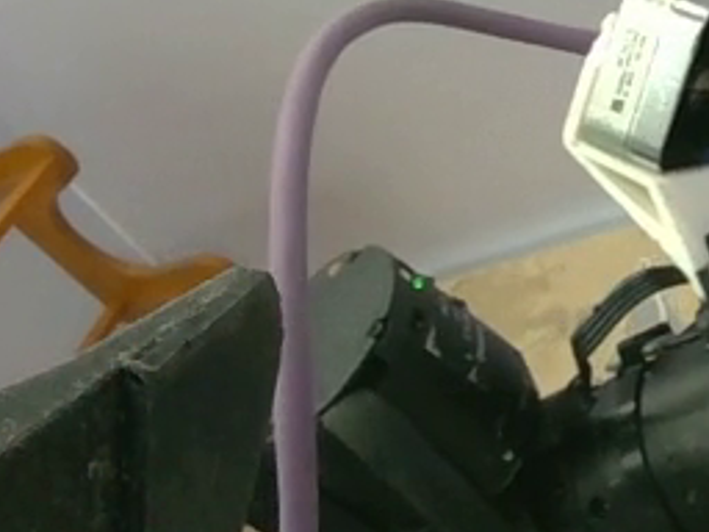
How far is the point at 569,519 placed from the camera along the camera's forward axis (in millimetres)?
301

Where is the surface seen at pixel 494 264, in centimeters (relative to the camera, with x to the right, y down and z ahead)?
(11.5, -0.1, 98.6)

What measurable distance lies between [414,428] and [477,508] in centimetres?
3.0

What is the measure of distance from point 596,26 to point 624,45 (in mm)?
548

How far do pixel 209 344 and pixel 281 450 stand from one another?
0.148 meters

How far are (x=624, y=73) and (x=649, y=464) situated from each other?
0.307ft

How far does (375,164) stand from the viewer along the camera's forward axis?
0.979m

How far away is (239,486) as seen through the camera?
0.142 metres

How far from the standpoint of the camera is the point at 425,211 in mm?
1002

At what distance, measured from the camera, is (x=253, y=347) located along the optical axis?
14.6 cm

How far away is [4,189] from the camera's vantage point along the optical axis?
0.894 metres

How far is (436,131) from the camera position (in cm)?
92.9

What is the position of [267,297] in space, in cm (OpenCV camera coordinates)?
(-1.0, 0.4, 15.0)

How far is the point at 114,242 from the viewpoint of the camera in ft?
3.758

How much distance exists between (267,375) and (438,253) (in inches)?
34.81

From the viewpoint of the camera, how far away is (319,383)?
11.05 inches

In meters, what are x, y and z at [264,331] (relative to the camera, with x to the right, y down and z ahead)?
(-0.010, 0.007, 0.148)
